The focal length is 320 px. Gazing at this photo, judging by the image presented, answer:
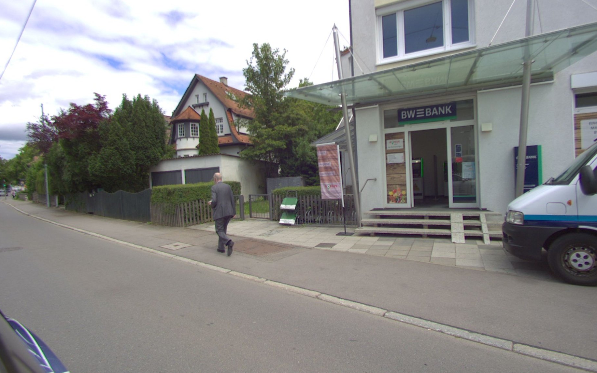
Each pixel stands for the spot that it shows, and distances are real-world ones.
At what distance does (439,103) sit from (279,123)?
10624 millimetres

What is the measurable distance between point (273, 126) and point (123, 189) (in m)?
8.77

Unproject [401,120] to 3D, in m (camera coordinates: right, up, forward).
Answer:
(2.90, 1.81, 9.17)

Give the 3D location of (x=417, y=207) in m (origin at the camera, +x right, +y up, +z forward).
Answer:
(3.42, -0.58, 9.40)

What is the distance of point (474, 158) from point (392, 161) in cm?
278

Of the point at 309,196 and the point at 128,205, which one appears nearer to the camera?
the point at 309,196

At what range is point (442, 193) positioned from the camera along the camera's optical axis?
1316cm

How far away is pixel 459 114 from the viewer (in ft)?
28.7

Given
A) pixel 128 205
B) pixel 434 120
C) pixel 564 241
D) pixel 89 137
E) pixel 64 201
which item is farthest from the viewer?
pixel 64 201

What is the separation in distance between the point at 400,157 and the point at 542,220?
5.14m

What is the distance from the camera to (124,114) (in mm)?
16572

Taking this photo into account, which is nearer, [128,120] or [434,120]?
[434,120]

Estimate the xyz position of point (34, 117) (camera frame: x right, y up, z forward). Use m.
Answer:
(-17.85, 4.55, 21.69)

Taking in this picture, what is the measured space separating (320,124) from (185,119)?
38.8 ft

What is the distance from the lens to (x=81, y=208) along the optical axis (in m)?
18.9

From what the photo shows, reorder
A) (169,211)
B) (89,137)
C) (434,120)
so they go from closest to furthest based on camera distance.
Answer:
(434,120), (169,211), (89,137)

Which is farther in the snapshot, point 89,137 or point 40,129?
point 40,129

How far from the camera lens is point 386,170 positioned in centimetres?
956

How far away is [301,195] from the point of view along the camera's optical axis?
34.1 feet

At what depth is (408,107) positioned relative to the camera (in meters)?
9.17

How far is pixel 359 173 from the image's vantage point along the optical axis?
925 centimetres

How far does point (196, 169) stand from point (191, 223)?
686 centimetres

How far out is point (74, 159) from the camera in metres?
16.4
